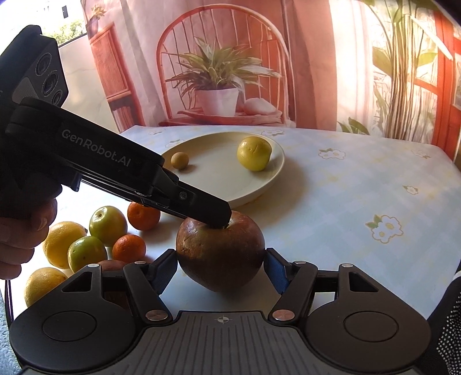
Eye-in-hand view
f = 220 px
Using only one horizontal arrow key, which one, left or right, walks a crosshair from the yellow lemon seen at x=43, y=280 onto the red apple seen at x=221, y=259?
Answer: Right.
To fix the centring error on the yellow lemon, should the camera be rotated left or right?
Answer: Left.
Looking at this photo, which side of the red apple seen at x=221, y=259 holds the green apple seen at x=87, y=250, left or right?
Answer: Left.
